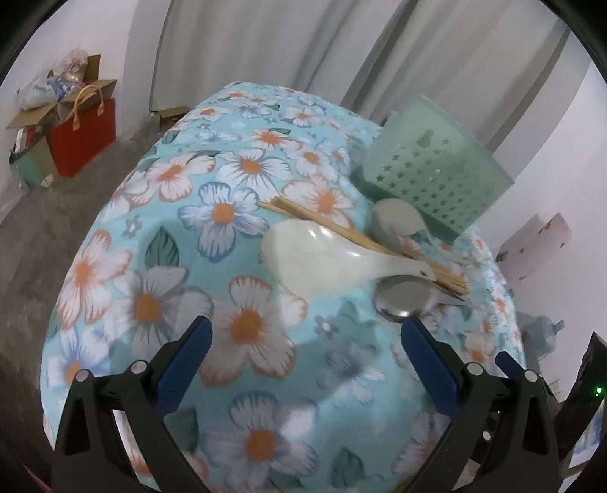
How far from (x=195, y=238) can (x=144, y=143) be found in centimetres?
109.8

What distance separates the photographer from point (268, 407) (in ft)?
0.323

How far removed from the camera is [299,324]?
13.3 cm

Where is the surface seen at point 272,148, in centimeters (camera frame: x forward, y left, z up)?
(20.7, 3.0, 10.2)

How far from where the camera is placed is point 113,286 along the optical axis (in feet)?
0.325

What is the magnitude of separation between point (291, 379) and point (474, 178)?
27.3 cm

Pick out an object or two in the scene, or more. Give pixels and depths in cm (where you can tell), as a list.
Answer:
- shiny metal spoon [406,300]: 17.7 cm
- green perforated utensil holder [429,171]: 21.6 cm
- counter [159,288]: 11.1 cm
- red bag [85,140]
- white ceramic soup spoon [323,258]: 16.9 cm
- floral tablecloth [159,243]: 12.6 cm

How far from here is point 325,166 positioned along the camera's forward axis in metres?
0.223

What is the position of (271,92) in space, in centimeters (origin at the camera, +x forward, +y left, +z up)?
(35.1, 6.0, 29.9)

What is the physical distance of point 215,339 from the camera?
10.9 centimetres

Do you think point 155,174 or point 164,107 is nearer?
point 155,174

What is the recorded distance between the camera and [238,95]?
1.034ft

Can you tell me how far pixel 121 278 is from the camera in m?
0.104

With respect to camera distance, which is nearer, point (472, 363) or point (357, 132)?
point (472, 363)

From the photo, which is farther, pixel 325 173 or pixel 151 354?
pixel 325 173

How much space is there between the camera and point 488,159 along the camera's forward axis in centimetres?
18.2

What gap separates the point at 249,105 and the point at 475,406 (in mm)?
382

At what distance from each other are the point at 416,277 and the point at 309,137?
0.205 m
